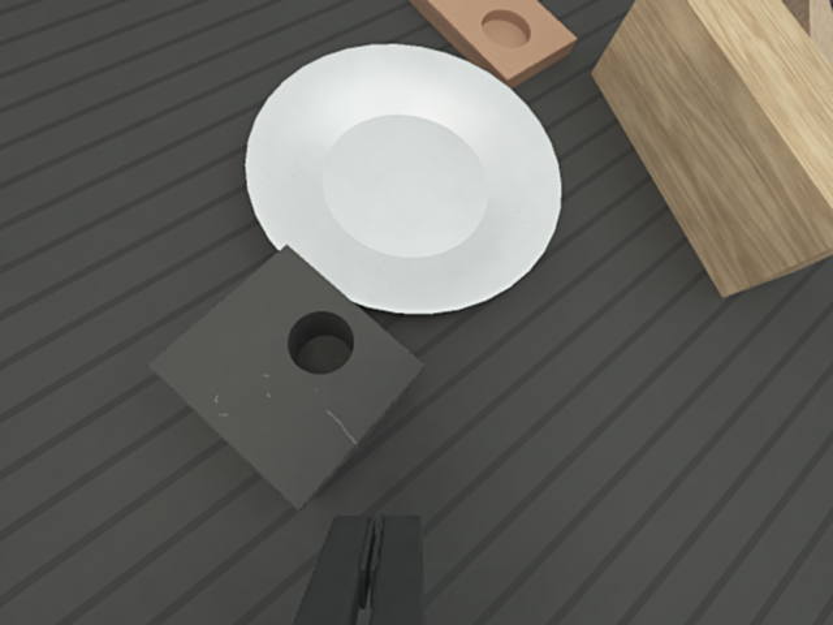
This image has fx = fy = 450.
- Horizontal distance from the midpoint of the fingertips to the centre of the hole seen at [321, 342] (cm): 6
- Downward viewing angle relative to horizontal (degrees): 69
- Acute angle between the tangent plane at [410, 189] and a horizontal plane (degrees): 0
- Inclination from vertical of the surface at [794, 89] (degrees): 90
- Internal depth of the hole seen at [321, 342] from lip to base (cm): 3
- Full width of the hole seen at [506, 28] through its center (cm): 3
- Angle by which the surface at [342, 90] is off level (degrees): 24
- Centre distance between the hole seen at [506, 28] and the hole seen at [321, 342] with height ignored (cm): 24
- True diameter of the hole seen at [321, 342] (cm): 2
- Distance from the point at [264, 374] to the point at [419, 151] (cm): 16
